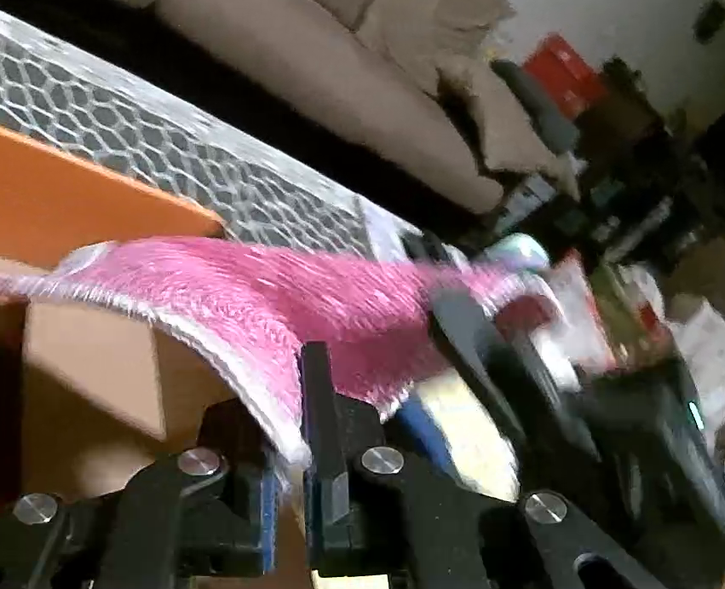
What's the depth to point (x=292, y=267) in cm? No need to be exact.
15
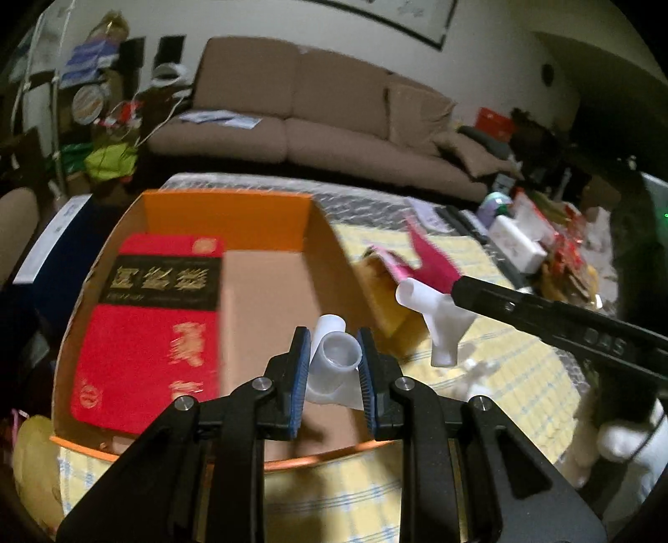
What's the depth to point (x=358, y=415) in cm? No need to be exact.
21
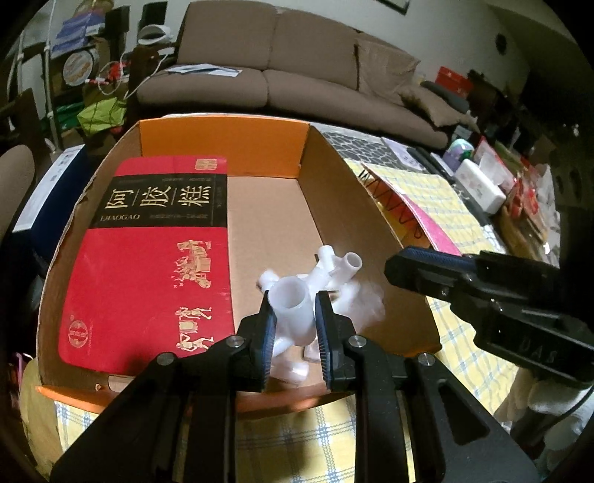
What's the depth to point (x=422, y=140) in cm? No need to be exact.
118
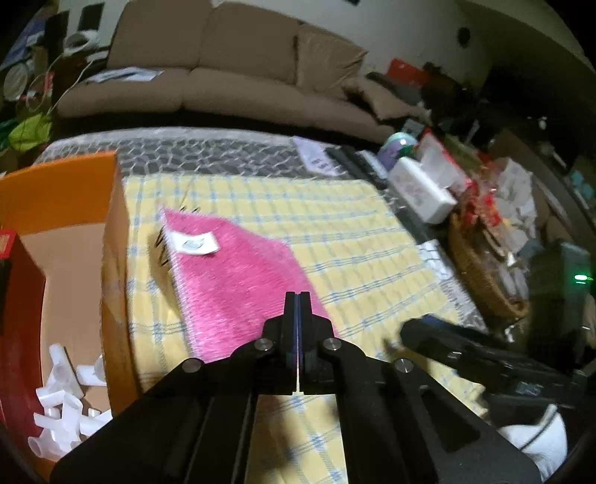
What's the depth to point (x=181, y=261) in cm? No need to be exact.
13
